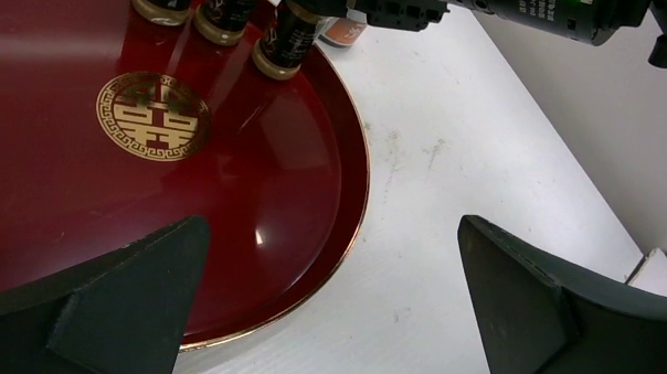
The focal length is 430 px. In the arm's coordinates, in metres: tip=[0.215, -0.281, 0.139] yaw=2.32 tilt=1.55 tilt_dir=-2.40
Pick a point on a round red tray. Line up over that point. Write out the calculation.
Round red tray: pixel (138, 126)
Where the gripper would land: (215, 324)
Error right in the picture ≈ -0.070 m
Error up in the picture ≈ 0.109 m
Picture right, in the arm's axes = (cos(yaw), sin(yaw)) = (cos(2.32), sin(2.32)) = (-0.681, 0.732)
Picture up, in the arm's axes = (-sin(yaw), cos(yaw)) = (-0.732, -0.681)
Move = error right * picture right + error up * picture up = -0.070 * (-0.681, 0.732) + 0.109 * (-0.732, -0.681) = (-0.032, -0.125) m
Target = tip + move = (0.215, -0.281) + (-0.032, -0.125) = (0.183, -0.406) m
Distance to move = sqrt((-0.032)^2 + (-0.125)^2) = 0.129 m
Lined up to begin with (within 0.02 m)? 0.129 >= 0.02, so no
